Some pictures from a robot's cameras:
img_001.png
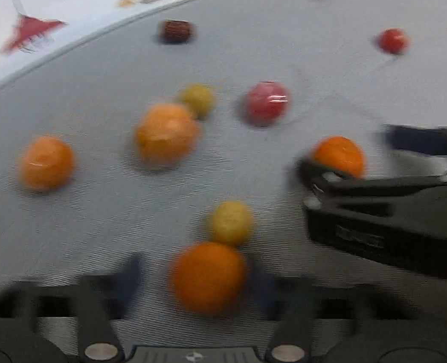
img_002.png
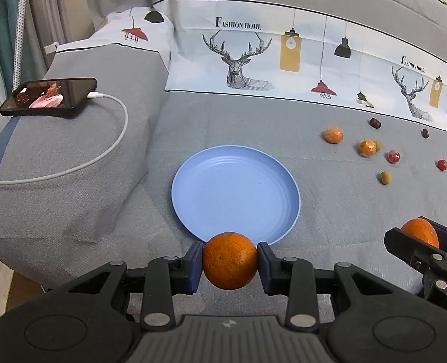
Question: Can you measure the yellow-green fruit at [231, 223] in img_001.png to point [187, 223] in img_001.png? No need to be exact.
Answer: 3 centimeters.

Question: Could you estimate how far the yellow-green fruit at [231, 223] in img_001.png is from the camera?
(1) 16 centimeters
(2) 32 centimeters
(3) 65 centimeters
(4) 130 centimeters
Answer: 1

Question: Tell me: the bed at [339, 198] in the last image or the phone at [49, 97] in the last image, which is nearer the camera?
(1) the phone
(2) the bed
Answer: 1

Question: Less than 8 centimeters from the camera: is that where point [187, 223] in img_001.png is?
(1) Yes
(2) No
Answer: 2

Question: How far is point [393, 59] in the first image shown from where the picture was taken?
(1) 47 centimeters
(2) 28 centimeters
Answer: 2

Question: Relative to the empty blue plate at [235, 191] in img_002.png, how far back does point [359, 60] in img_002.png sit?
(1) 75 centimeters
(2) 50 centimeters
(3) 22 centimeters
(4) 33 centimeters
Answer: 3

